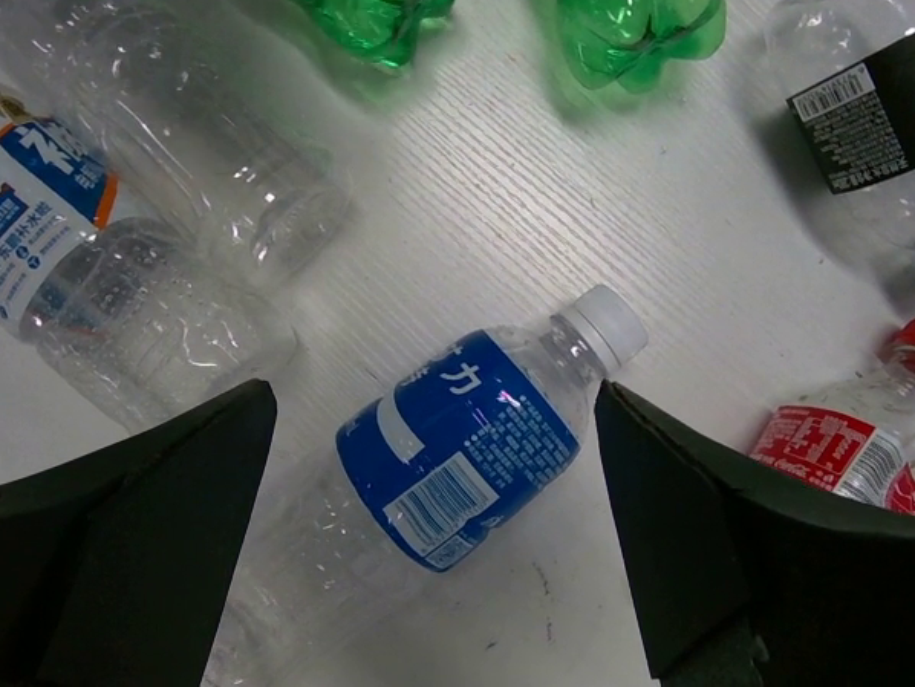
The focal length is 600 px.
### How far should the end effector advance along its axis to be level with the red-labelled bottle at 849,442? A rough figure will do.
It's 2 centimetres.

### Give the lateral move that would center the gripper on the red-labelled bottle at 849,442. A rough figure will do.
It's 14 centimetres to the right.

